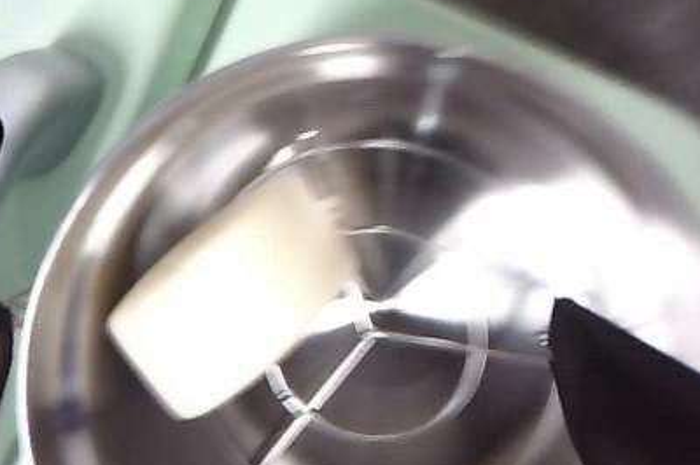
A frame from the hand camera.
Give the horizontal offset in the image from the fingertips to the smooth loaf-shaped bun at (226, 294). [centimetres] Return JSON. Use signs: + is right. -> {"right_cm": -1.3}
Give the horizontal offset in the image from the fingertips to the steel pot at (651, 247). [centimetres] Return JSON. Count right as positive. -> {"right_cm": 7.2}
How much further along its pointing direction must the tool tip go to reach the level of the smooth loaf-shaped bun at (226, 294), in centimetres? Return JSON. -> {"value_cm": 5.3}
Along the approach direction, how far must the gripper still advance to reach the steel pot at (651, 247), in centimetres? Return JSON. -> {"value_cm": 3.3}
